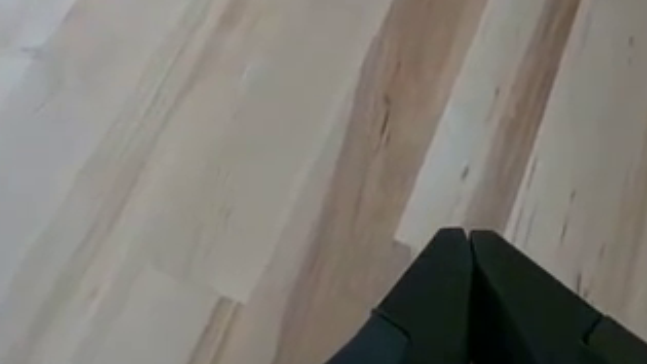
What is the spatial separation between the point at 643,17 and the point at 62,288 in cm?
29.5

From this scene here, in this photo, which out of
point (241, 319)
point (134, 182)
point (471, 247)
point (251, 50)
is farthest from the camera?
point (251, 50)

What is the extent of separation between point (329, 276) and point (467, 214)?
0.065 metres

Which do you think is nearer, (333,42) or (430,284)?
(430,284)

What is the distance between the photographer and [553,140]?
29.6 centimetres

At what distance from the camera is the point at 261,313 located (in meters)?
0.273

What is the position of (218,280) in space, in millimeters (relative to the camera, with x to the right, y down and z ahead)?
(-41, 39, 278)

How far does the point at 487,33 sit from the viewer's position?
31.6 cm

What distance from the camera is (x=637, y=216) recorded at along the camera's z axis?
0.930ft

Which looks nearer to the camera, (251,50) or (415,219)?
(415,219)

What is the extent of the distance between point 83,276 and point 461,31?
0.198m

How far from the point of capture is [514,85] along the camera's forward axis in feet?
1.004

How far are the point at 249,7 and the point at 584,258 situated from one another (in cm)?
19.3

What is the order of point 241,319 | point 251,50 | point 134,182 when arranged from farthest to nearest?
point 251,50, point 134,182, point 241,319

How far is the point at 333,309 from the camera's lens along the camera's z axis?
273 millimetres

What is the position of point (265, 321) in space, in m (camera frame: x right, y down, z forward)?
(-0.022, 0.055, 0.272)

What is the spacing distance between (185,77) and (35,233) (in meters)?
0.089

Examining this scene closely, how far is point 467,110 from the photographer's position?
30.2cm

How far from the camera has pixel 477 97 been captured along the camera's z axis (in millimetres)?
304

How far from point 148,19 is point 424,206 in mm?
155

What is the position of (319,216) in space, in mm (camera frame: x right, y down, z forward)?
(-1, 15, 286)

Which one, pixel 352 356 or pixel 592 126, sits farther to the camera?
pixel 592 126

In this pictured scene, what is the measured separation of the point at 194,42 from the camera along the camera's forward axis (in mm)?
315
